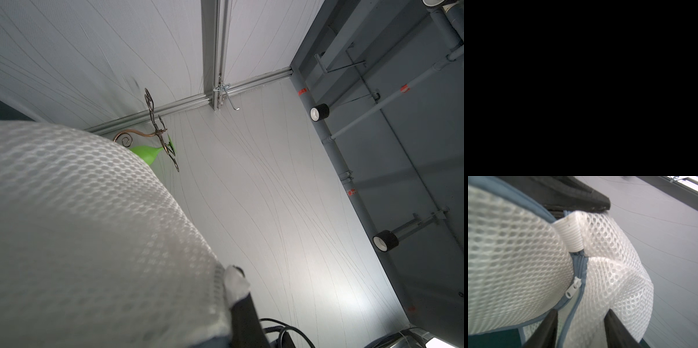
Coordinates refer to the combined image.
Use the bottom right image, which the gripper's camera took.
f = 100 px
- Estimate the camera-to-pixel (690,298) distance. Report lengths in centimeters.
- 42.4 cm
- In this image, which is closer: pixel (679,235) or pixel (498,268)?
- pixel (498,268)
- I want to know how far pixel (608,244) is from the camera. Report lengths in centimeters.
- 8.2 cm
